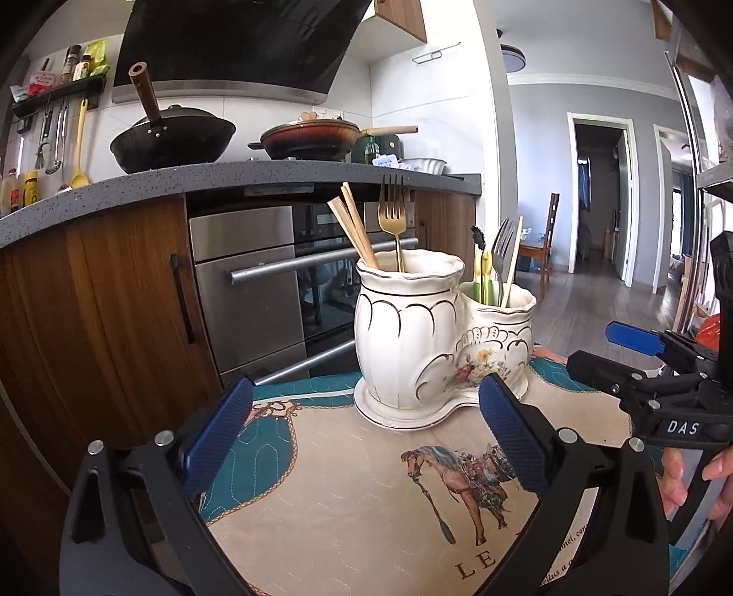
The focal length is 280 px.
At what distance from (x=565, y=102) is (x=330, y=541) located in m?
4.056

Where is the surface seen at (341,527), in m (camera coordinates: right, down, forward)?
(-0.015, 0.156, 0.147)

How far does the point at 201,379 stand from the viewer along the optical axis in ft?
1.442

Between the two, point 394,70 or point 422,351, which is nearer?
point 422,351

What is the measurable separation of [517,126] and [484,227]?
288.9 centimetres

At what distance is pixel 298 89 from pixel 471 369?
1195mm

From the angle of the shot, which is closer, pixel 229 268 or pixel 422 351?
pixel 422 351

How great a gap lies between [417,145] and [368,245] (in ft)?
3.907

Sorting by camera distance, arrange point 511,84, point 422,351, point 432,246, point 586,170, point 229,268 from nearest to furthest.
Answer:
point 422,351 < point 229,268 < point 432,246 < point 511,84 < point 586,170

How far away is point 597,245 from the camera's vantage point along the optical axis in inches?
136.47

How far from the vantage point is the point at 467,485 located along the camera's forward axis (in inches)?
6.80

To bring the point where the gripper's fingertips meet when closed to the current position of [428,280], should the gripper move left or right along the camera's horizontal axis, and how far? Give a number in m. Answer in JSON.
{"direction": "right", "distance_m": 0.043}

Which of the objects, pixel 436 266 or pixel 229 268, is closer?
pixel 436 266

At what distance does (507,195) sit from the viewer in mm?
1010

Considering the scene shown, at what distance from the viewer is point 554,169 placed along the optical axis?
8.354ft

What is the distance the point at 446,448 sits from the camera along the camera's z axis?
0.214 metres

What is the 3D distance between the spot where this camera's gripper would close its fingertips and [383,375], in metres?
0.087

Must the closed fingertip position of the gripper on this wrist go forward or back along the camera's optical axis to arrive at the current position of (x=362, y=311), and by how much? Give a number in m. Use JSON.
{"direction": "forward", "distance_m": 0.085}

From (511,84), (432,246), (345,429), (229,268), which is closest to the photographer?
(345,429)

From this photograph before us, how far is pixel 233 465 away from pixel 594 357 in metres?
0.274

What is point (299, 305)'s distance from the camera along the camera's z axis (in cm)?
57.1

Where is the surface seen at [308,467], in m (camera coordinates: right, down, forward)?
(-0.045, 0.137, 0.199)

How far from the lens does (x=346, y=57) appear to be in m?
1.055

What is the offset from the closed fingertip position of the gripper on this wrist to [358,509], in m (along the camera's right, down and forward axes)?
(-0.003, 0.115, 0.032)

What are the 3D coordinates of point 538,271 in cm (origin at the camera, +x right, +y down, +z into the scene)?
(198.3, -32.8, 272.5)

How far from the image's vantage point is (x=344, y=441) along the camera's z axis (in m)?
0.229

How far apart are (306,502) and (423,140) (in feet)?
4.373
